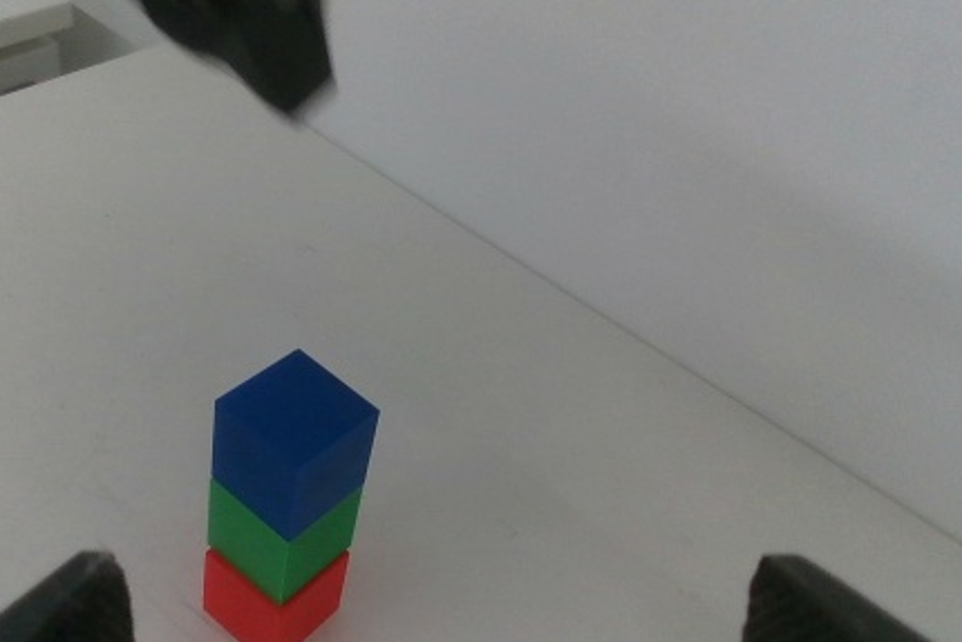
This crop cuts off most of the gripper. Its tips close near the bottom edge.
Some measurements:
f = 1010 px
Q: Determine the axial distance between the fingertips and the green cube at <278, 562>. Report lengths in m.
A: about 0.28 m
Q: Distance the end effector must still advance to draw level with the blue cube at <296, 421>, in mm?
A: about 280 mm
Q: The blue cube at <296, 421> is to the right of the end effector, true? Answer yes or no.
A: no
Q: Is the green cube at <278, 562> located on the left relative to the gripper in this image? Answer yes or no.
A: yes
